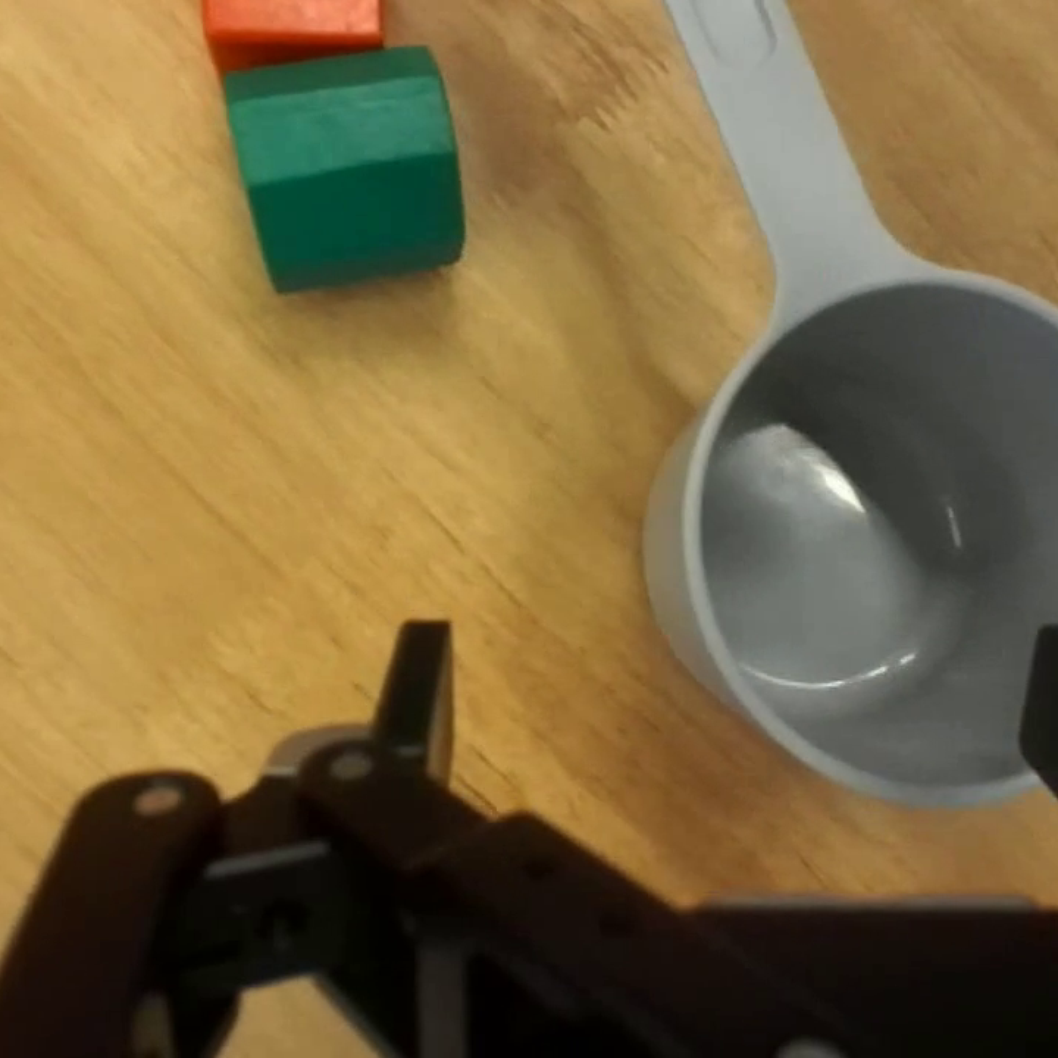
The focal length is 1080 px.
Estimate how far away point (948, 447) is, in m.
0.22
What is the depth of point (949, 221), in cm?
24.0
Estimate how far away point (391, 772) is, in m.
0.12
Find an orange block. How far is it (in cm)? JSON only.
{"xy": [274, 46], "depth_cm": 19.7}
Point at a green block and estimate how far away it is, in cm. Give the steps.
Pixel: (338, 119)
Endpoints: (246, 185), (456, 150)
Apparent span = √((456 - 246)² + (185 - 150)²) = 213 px
Physical span ≈ 3.6 cm
Distance from the camera = focal length · physical span / apparent span = 1080 · 3.6 / 213 = 18.3 cm
